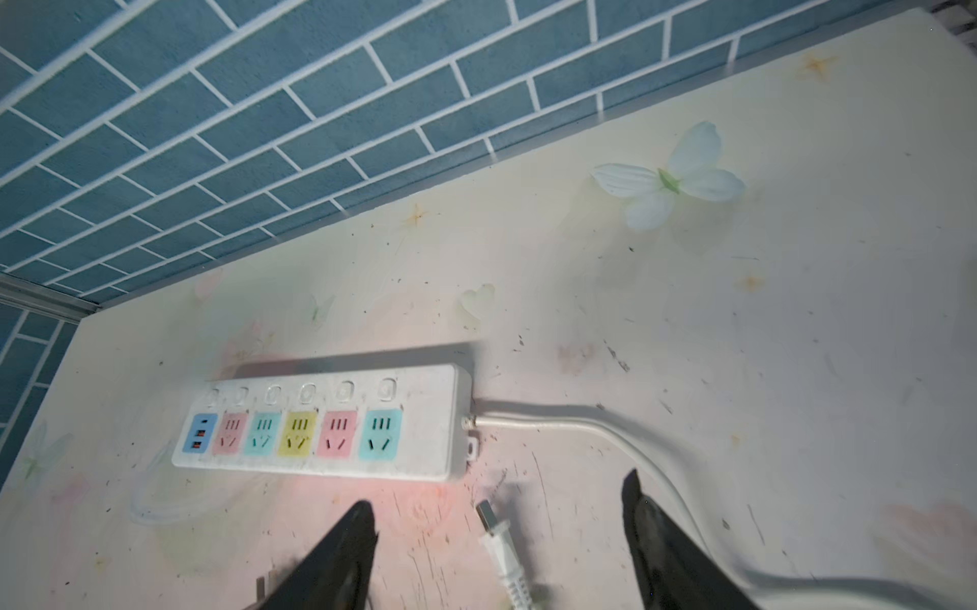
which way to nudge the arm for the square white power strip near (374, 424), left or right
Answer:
Left for the square white power strip near (374, 424).
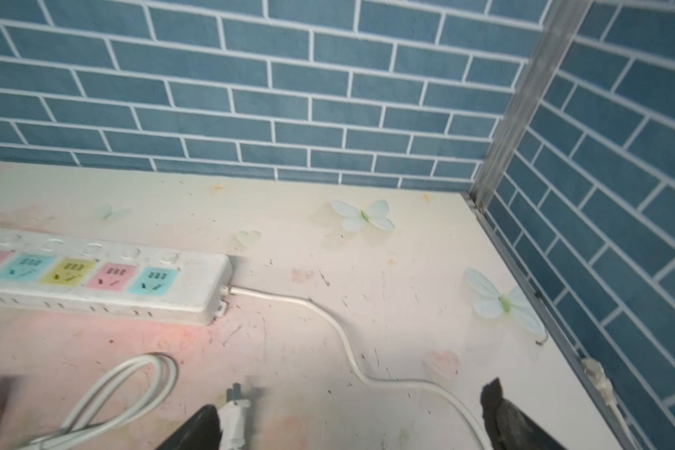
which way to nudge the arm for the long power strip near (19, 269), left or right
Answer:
Left for the long power strip near (19, 269).
